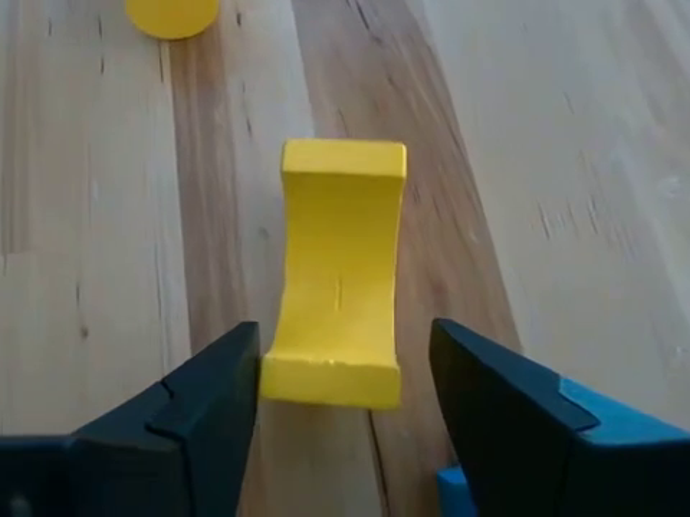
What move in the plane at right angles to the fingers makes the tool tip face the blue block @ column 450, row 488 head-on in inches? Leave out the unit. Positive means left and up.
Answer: [-0.9, -1.4]
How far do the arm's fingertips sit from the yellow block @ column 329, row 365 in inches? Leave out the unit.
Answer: 0.6
